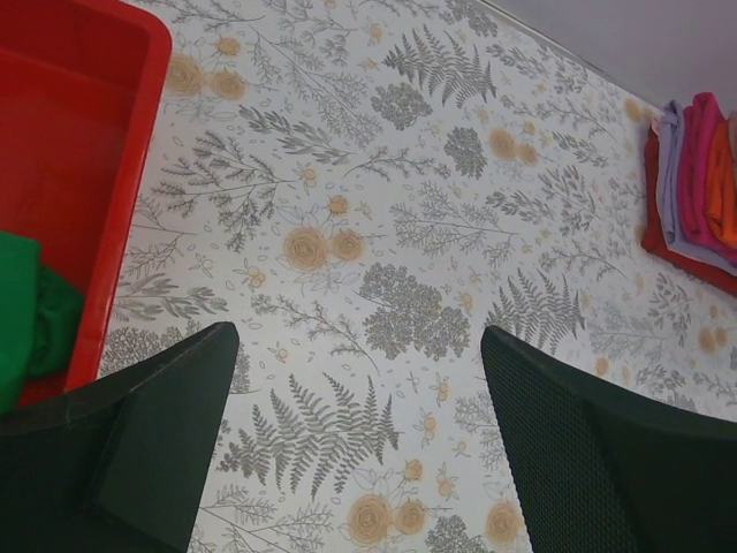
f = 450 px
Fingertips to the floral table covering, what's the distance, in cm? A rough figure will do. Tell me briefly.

The Euclidean distance from the gripper fingertips to the floral table covering is 32 cm.

